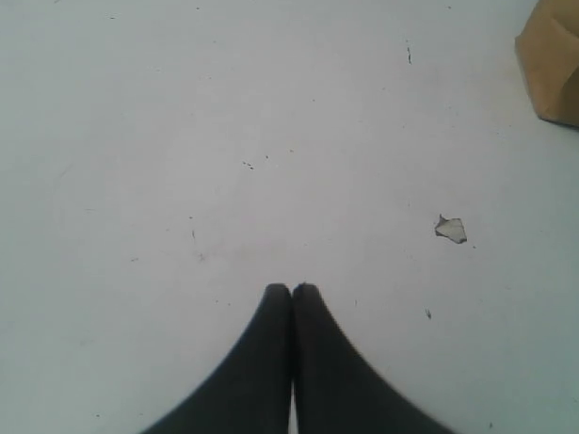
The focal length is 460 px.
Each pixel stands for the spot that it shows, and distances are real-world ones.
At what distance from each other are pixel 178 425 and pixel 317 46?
0.401 metres

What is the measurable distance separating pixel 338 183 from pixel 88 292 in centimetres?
16.5

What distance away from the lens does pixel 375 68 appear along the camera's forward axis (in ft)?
1.339

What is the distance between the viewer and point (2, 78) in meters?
0.323

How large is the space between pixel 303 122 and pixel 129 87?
0.132 meters

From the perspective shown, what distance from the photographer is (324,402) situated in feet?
0.228

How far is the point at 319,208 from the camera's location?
0.294 metres

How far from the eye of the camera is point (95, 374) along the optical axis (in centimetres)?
20.9

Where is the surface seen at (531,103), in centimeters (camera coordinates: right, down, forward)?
(21.3, -10.1, 41.0)

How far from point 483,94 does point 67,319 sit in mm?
367

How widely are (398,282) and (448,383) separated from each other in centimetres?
5.7

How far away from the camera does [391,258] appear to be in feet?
0.912

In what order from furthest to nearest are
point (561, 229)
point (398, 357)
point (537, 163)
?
point (537, 163)
point (561, 229)
point (398, 357)

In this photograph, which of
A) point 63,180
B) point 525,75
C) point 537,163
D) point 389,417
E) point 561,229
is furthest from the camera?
point 525,75

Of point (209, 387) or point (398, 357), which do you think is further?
point (398, 357)

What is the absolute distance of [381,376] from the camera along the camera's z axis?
230 millimetres

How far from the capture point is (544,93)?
0.389m

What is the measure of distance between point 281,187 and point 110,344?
0.137 metres

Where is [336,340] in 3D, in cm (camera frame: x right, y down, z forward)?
(0.9, 2.3, 8.9)

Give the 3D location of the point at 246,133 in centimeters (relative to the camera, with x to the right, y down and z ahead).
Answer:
(-3.1, -6.0, 32.8)

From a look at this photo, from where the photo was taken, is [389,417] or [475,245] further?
[475,245]

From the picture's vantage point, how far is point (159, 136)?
12.28 inches

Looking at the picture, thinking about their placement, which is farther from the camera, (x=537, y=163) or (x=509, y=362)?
(x=537, y=163)
